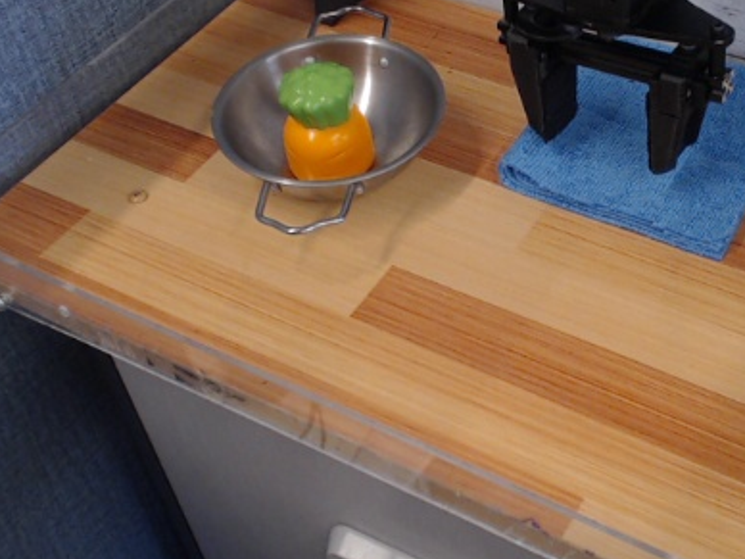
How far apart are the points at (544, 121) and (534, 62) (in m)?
0.030
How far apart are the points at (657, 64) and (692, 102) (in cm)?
2.0
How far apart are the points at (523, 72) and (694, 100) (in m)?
0.074
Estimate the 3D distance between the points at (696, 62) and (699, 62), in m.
0.004
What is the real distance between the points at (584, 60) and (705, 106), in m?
0.052
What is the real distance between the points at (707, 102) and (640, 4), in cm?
5.1
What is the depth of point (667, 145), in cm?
46.0
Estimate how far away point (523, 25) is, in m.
0.472
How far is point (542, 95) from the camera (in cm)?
48.3
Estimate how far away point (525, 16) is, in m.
0.472
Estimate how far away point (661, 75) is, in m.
0.440
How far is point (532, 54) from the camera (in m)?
0.470
